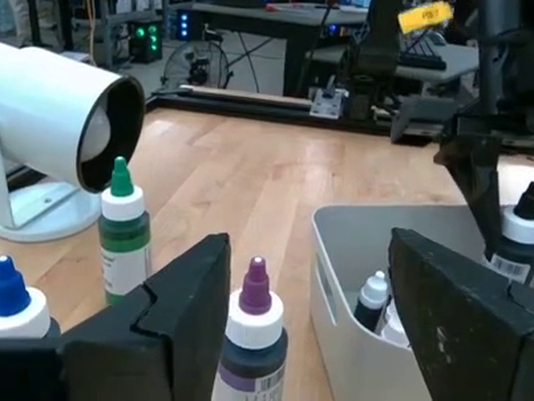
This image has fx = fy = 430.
| forward distance from fingertips along the approach axis to the purple-capped bottle seen at column 253, row 347 | 0.054m |
| the purple-capped bottle seen at column 253, row 347 left/right of gripper | left |
| Own-frame vertical gripper shift toward the purple-capped bottle seen at column 253, row 347 | down |
